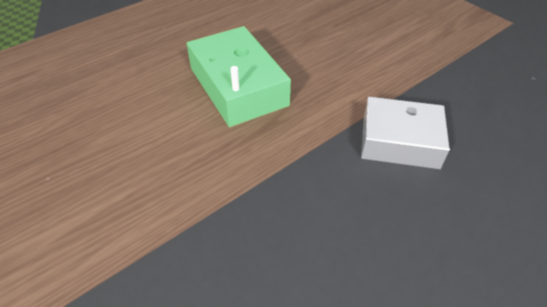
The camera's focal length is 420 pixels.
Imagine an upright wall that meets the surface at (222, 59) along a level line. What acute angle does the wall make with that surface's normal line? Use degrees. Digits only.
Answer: 0
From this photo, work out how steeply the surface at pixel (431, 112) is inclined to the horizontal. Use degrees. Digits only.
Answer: 0
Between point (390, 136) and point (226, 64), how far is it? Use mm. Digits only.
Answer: 157
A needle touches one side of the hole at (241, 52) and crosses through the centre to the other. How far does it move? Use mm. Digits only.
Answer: 14
